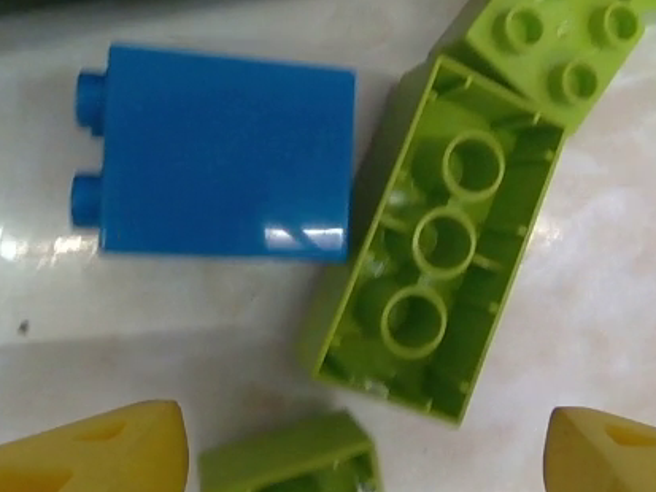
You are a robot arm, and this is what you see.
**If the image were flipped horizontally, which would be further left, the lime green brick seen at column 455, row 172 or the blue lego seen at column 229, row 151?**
The lime green brick

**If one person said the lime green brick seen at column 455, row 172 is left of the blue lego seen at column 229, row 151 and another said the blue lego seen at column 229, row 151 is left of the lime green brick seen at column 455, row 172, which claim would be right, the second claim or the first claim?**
The second claim

